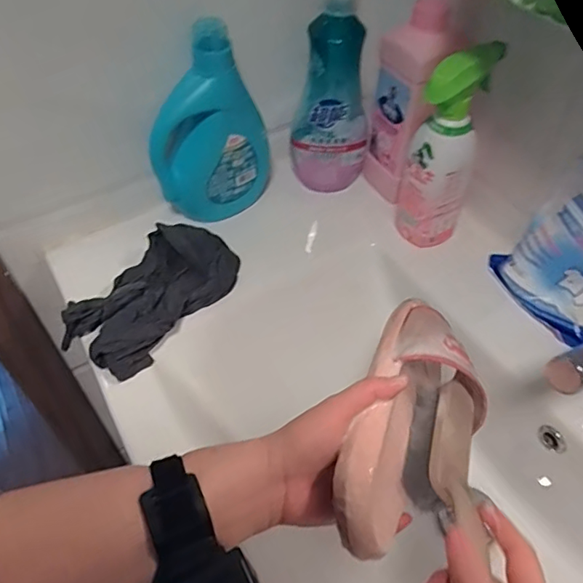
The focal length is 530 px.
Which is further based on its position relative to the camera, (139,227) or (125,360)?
(139,227)

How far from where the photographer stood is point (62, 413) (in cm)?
86.8

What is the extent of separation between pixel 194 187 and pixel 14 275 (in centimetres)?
25.1

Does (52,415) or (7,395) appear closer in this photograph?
(52,415)

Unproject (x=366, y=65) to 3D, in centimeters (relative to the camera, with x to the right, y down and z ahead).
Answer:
(11.0, -32.9, 77.1)

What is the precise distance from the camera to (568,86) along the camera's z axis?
1.772 feet

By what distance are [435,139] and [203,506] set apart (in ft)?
1.424

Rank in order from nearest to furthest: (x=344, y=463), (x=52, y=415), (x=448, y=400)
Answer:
(x=344, y=463) → (x=448, y=400) → (x=52, y=415)

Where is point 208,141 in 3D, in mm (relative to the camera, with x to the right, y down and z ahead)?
(-98, -177, 623)

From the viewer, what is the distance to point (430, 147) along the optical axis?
1.880 feet

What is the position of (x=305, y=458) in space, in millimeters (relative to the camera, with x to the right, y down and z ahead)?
(9, 111, 352)

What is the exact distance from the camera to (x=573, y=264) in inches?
21.83

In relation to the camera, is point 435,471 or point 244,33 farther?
point 244,33

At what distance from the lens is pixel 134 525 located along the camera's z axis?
1.020 feet

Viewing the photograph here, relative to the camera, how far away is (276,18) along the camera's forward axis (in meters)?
0.659

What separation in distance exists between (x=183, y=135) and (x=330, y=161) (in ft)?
0.684

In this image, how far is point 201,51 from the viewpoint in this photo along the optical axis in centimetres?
56.4

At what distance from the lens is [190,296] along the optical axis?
59.5 centimetres

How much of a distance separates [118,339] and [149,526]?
0.266m

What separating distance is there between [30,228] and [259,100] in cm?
33.6

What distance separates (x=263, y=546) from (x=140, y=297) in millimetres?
286

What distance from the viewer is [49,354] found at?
2.591ft

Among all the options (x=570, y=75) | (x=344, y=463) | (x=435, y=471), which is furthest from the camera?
(x=570, y=75)
